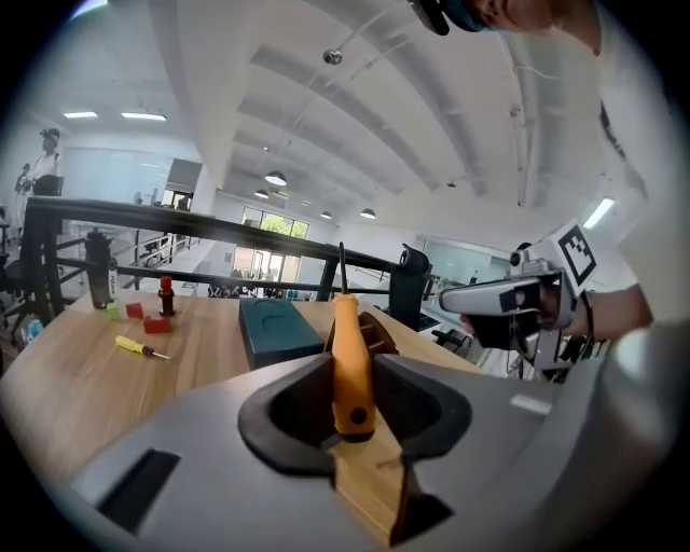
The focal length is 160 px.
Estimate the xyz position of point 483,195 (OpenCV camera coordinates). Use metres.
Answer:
(3.890, -2.207, 3.502)

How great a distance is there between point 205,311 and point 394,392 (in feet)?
1.84

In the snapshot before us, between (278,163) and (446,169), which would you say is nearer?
(446,169)

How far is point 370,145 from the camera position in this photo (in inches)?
133.45

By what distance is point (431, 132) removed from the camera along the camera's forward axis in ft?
7.96

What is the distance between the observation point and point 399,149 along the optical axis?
3.23 metres

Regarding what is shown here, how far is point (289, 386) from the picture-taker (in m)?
0.06

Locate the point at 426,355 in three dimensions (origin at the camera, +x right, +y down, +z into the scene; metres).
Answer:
(0.288, 0.290, 0.508)

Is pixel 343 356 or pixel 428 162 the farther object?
pixel 428 162

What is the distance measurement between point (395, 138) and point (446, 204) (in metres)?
2.49

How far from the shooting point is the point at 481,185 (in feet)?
10.80

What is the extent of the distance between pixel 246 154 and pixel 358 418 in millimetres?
6606

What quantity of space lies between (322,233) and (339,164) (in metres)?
3.10

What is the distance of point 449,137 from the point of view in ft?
7.12

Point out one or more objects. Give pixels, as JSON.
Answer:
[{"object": "black railing", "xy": [162, 218]}]

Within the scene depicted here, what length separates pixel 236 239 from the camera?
1.866ft

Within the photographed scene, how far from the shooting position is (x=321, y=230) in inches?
272.50

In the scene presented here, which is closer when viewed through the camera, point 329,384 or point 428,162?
point 329,384
